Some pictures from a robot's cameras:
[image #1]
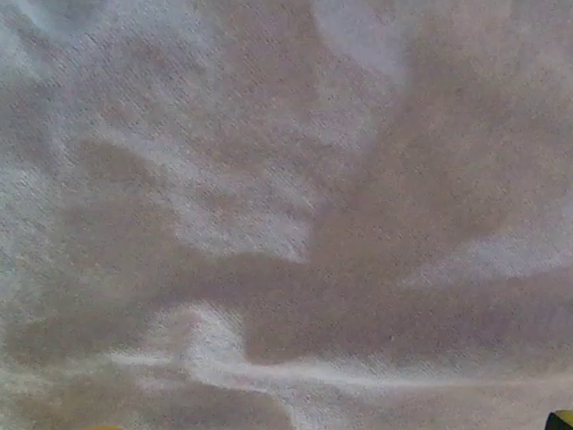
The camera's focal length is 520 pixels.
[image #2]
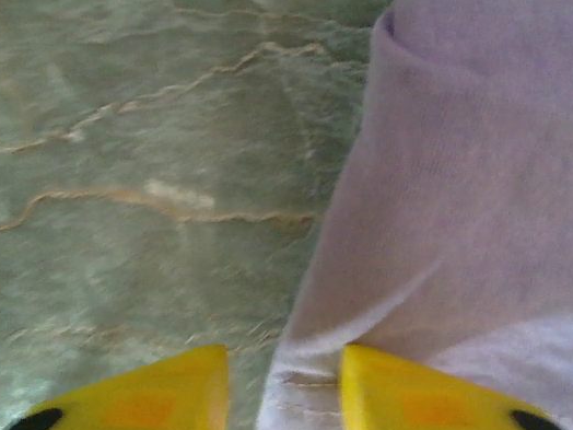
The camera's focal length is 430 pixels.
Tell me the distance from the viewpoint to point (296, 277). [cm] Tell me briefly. Estimated at 10.4 cm.
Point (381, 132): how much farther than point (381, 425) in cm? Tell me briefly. Estimated 2.2 cm.
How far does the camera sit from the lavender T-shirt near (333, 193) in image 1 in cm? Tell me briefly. Estimated at 9.9 cm.
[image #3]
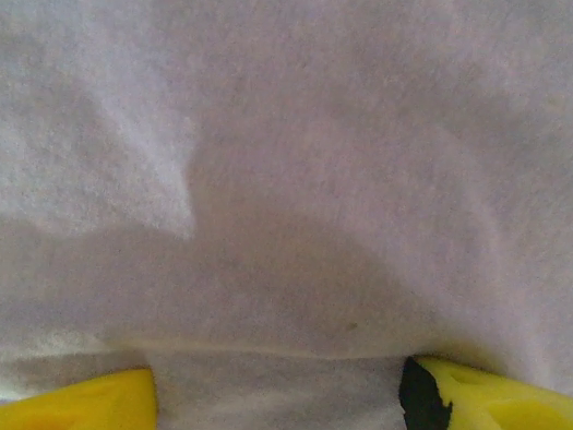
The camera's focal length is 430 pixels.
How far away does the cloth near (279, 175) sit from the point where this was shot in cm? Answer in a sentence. The camera is 7.8 cm from the cloth near (279, 175).
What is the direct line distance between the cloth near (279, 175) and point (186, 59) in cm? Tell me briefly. Roughly 2.5 cm in a straight line.
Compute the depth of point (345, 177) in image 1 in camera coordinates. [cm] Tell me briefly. Close to 9.8 cm.
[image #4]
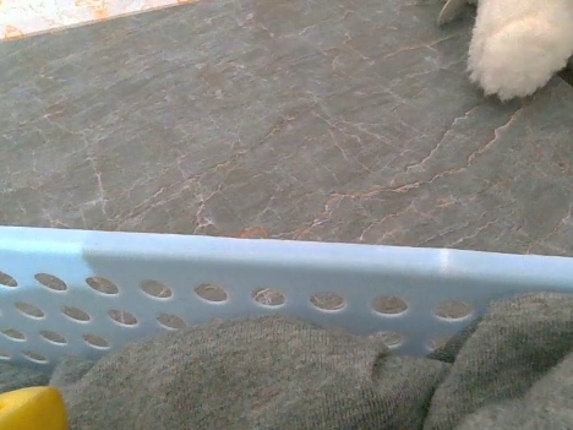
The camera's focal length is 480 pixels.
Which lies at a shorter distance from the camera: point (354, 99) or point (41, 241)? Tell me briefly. Looks like point (41, 241).
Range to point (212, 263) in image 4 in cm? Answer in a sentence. I'd say 11.2 cm.
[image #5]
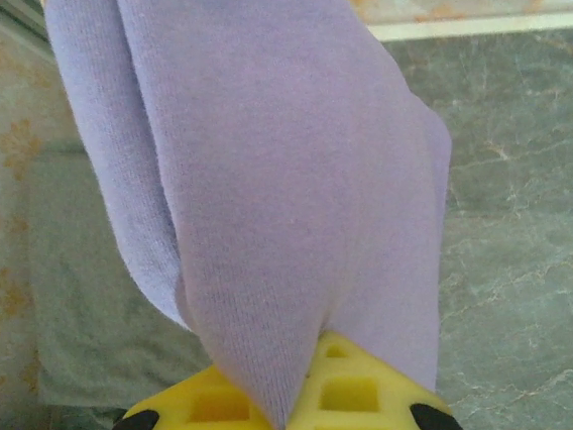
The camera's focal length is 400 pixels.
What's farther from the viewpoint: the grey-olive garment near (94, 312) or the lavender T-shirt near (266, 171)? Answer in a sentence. That's the grey-olive garment.
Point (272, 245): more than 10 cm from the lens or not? no
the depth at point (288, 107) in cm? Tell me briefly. Estimated at 8.6 cm.
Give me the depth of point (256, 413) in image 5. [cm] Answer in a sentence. It's 6.0 cm away.
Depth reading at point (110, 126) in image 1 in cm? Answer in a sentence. I'd say 9.4 cm.
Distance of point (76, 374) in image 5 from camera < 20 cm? no
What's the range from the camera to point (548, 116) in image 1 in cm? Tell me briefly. 9.4 cm from the camera.
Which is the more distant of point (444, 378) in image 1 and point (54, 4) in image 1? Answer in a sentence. Point (444, 378) in image 1 lies farther out.
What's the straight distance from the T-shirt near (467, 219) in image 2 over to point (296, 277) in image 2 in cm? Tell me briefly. Roughly 4.1 cm.
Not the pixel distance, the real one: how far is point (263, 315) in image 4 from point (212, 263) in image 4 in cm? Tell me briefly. Just about 2.0 cm.
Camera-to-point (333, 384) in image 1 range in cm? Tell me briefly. Estimated at 11.2 cm.
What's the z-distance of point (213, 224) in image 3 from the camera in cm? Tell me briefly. Roughly 8.1 cm from the viewpoint.
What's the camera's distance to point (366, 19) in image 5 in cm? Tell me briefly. About 34.1 cm from the camera.
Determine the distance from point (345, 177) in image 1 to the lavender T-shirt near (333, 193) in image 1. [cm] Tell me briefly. About 0.4 cm, straight-line.
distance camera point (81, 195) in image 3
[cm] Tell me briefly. Depth: 7.9 cm.
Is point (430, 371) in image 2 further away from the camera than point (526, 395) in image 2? no
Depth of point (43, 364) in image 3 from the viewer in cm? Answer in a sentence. The camera is 9.0 cm from point (43, 364) in image 3.
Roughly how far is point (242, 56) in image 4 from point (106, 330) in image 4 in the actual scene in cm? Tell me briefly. roughly 23.7 cm
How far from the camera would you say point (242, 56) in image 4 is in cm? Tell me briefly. Close to 33.0 cm.
